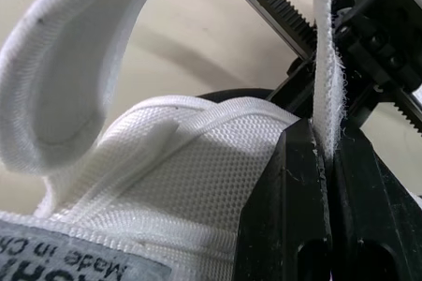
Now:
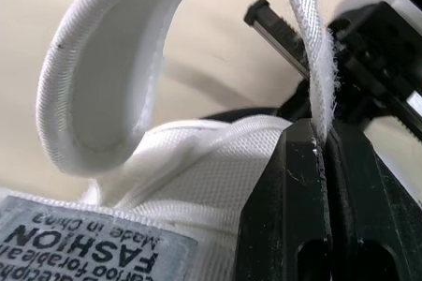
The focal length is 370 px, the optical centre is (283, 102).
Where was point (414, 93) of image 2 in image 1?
[421, 84]
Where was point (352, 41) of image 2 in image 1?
[357, 24]
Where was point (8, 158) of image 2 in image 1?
out of view
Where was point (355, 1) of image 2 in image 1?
out of view
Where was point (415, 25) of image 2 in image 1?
out of view
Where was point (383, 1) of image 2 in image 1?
out of view
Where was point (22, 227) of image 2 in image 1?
out of view
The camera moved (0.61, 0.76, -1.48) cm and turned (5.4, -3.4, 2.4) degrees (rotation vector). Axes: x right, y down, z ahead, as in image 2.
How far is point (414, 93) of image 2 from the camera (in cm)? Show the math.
In image 1: (421, 84)
Lens distortion: small
With the camera's turn undone = (421, 84) rotated by (-5.4, 3.4, -2.4) degrees = (446, 113)
Parallax in x = 446 - 414 = 32 px
Pixels from centre = 446 - 283 = 163 px
Depth = (focal length * move right - pixels from centre * move ahead) / parallax = (370 * 0.61 - 163 * (-1.48)) / 32 = (225.7 - (-241.24)) / 32 = 466.94 / 32 = 14.6 cm
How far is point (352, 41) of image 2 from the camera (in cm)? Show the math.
In image 1: (357, 24)
Lens distortion: small
With the camera's turn undone = (357, 24) rotated by (-5.4, 3.4, -2.4) degrees = (376, 56)
Parallax in x = 376 - 352 = 24 px
Pixels from centre = 376 - 283 = 93 px
Depth = (focal length * move right - pixels from centre * move ahead) / parallax = (370 * 0.61 - 93 * (-1.48)) / 24 = (225.7 - (-137.64)) / 24 = 363.34 / 24 = 15.1 cm
